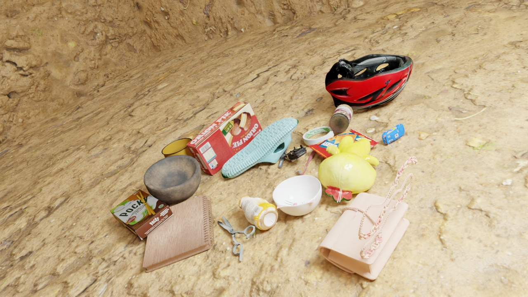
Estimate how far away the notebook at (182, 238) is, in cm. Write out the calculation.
Endpoints: (207, 196), (146, 271)
Actual span: about 24.1 cm
Apparent span = sqrt((207 - 146)^2 + (271 - 196)^2) = 97 px
Focal length: about 380 px
Distance = focal length * actual span / apparent span = 380 * 24.1 / 97 = 94.4 cm
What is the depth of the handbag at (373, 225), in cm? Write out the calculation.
Endpoints: (415, 159), (342, 270)
Actual span: about 23.9 cm
Apparent span = sqrt((415 - 342)^2 + (270 - 159)^2) = 133 px
Distance = focal length * actual span / apparent span = 380 * 23.9 / 133 = 68.3 cm
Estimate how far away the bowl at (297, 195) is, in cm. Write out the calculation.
Endpoints: (272, 195), (321, 195)
Actual span: about 11.4 cm
Apparent span = 321 - 272 = 49 px
Distance = focal length * actual span / apparent span = 380 * 11.4 / 49 = 88.4 cm
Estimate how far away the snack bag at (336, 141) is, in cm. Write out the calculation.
Endpoints: (309, 146), (378, 142)
Actual span: about 18.8 cm
Apparent span = sqrt((378 - 309)^2 + (146 - 142)^2) = 69 px
Distance = focal length * actual span / apparent span = 380 * 18.8 / 69 = 103.5 cm
